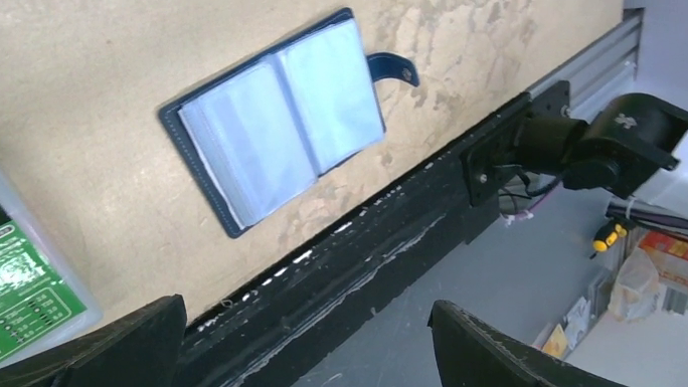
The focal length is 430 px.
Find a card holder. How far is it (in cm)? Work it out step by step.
Location: (265, 129)
Edges: (263, 52), (331, 168)
Size in the image = √((331 − 263)² + (168 − 52)²) = 134 px
Actual size ≈ 9.7 cm
Depth = focal length × actual size / size in the image = 430 × 9.7 / 134 = 31.1 cm
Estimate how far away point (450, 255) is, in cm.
48.2
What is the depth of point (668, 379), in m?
2.323
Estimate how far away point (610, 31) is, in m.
0.564
